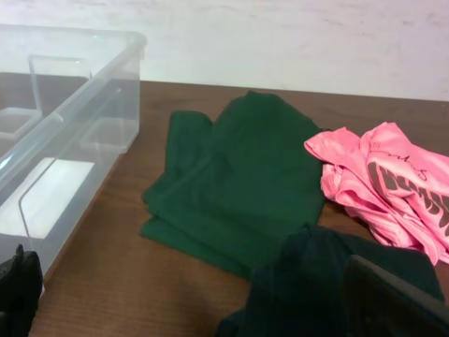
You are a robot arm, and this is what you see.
How far should you strafe to line up with the dark garment at (315,281)? In cm, please. Answer in JSON. Positive means right.
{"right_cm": 9.0}

Report the dark garment at (315,281)'s offset above or below the gripper's aim line in the gripper frame. In cm, please. Answer in JSON. Use signs: + is down.
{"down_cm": 9.5}

If the end effector travels 20 centimeters straight along where it's pointed, does it stop short of the dark garment at (315,281)? Answer in JSON.
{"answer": false}

